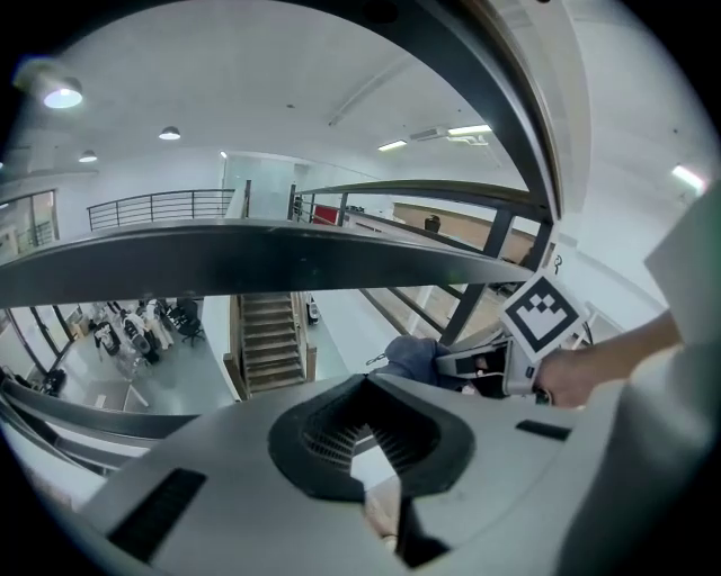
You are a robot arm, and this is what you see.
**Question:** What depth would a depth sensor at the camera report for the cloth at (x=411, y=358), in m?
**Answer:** Approximately 0.24 meters.

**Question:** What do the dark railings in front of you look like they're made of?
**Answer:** They look like they're made of dark painted metal.

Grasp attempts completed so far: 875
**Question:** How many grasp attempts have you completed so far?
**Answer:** I have completed 875 grasp attempts so far.

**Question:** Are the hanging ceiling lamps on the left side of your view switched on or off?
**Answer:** Switched on

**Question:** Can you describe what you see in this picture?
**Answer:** From an upper level, a gripper is seen up close by dark railings, with a person's arm to the right and a white-walled indoor space with a staircase and clothes below.

